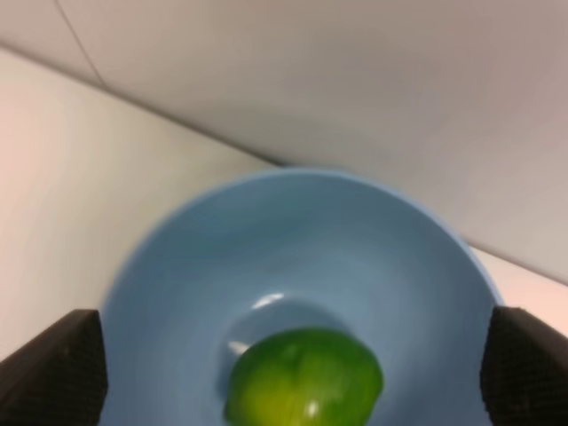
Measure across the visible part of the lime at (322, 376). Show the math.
Physical span ≈ 7.8 cm
Endpoints: (230, 376), (382, 376)
Span in pixels = 382 - 230 = 152 px
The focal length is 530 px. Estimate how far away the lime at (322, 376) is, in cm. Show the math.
Distance from the camera = focal length · physical span / span in pixels = 530 · 7.8 / 152 = 27.2 cm
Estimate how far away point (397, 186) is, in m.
0.307
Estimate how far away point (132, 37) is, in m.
0.311
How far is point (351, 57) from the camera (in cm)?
22.2
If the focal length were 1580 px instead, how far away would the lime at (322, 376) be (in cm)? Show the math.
Distance from the camera = focal length · physical span / span in pixels = 1580 · 7.8 / 152 = 81.1 cm
